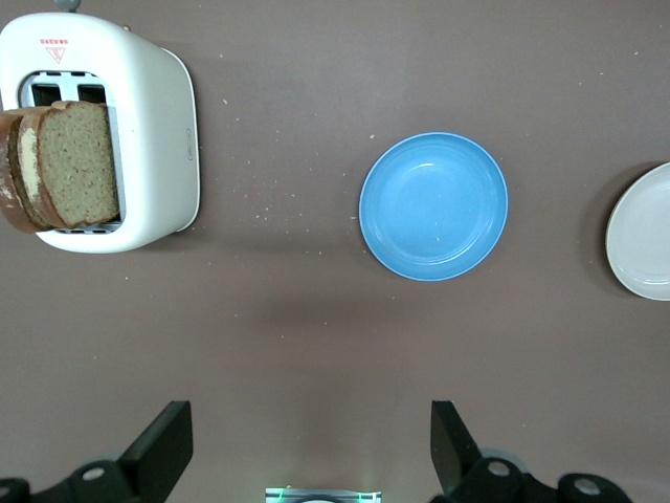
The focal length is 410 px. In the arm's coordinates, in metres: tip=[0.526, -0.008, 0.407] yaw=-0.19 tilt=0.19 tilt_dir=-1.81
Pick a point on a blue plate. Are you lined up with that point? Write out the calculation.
Blue plate: at (433, 196)
Going straight down, the gripper lands at: (333, 218)
Offset right in the picture ≈ 0.138 m
Offset up in the picture ≈ 0.029 m
Picture right, in the arm's axes = (cos(yaw), sin(yaw)) = (cos(-0.19), sin(-0.19)) = (0.982, -0.189)
Picture up, in the arm's axes = (-sin(yaw), cos(yaw)) = (0.189, 0.982)
Move = offset right · picture right + offset up · picture up = 0.138 · (0.982, -0.189) + 0.029 · (0.189, 0.982) = (0.141, 0.002) m
Target = tip + move = (0.526, -0.008) + (0.141, 0.002) = (0.667, -0.006) m
Length of the move = √(0.141² + 0.002²) = 0.141 m
Lined up (within 0.02 m)? 0.141 ≥ 0.02, so no
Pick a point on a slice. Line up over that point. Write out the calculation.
Slice: at (66, 159)
Going straight down, the gripper lands at: (333, 218)
Offset right in the picture ≈ -0.221 m
Offset up in the picture ≈ 0.094 m
Picture right, in the arm's axes = (cos(yaw), sin(yaw)) = (cos(-0.19), sin(-0.19)) = (0.982, -0.189)
Picture up, in the arm's axes = (-sin(yaw), cos(yaw)) = (0.189, 0.982)
Move = offset right · picture right + offset up · picture up = -0.221 · (0.982, -0.189) + 0.094 · (0.189, 0.982) = (-0.199, 0.134) m
Target = tip + move = (0.526, -0.008) + (-0.199, 0.134) = (0.327, 0.126) m
Length of the move = √((-0.199)² + 0.134²) = 0.240 m
Lined up before the move (within 0.02 m)? 0.240 ≥ 0.02, so no
